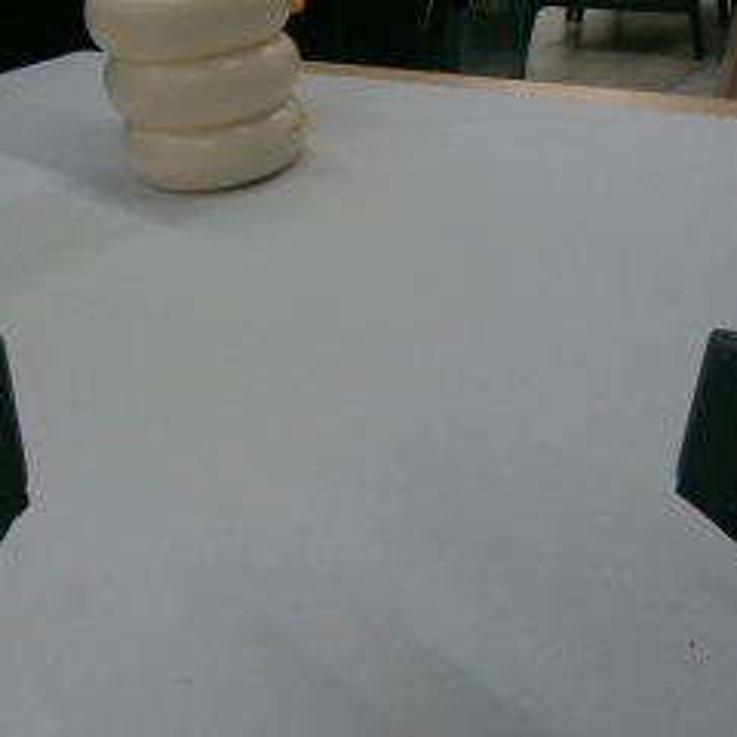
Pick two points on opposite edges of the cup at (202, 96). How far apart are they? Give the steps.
Physical size ≈ 9.3 cm
Edges: (109, 96), (293, 96)
Apparent size = 293 − 109 = 184 px
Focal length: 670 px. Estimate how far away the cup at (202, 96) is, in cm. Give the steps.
Distance = focal length × physical size ÷ apparent size = 670 × 9.3 ÷ 184 = 33.9 cm
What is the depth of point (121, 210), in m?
0.346
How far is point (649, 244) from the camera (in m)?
0.260
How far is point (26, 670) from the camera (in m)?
0.145
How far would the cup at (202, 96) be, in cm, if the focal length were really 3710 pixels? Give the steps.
Distance = focal length × physical size ÷ apparent size = 3710 × 9.3 ÷ 184 = 187.5 cm
